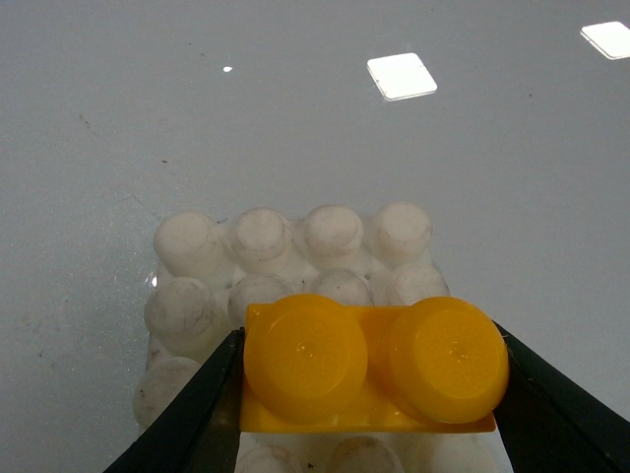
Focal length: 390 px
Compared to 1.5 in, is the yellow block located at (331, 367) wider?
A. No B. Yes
A
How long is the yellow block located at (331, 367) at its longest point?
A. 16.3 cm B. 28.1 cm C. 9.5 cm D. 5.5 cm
D
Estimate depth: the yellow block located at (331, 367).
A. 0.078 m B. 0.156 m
A
